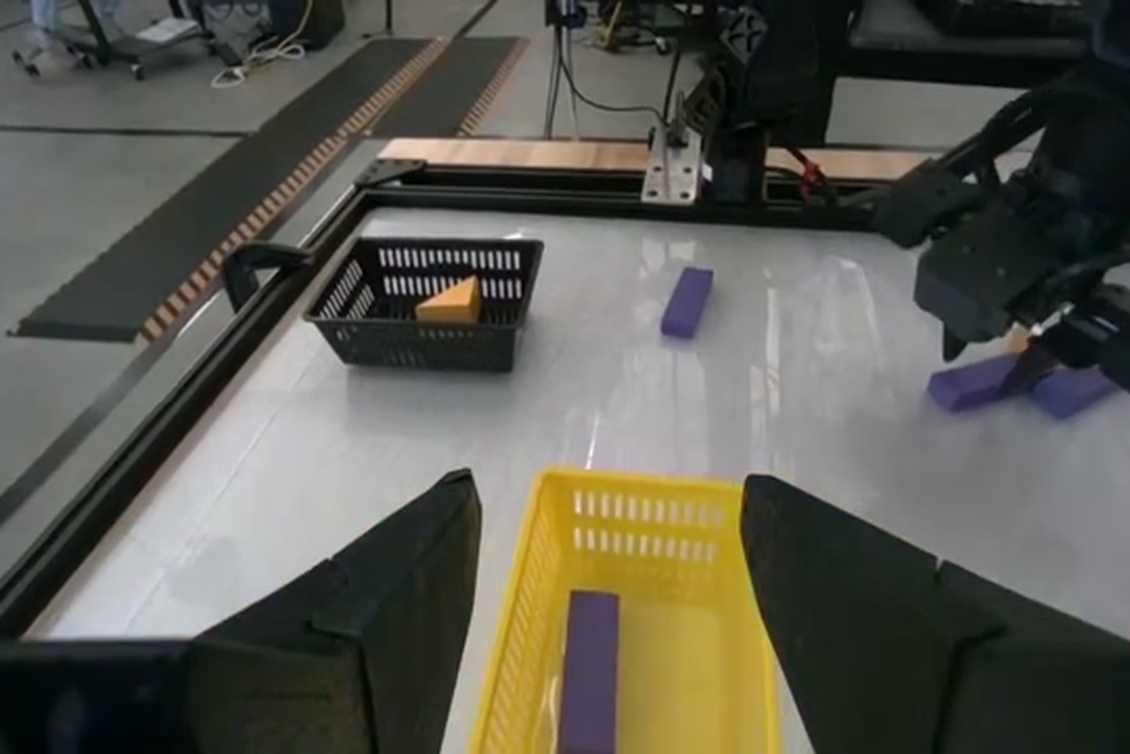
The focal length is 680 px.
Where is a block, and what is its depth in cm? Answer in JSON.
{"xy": [450, 306], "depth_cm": 54.0}
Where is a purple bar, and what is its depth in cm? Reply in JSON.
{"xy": [595, 606], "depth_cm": 33.8}
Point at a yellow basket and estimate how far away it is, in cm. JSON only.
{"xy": [633, 535], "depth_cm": 38.0}
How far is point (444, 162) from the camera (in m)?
0.840
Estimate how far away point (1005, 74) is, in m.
0.889
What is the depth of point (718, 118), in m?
0.600
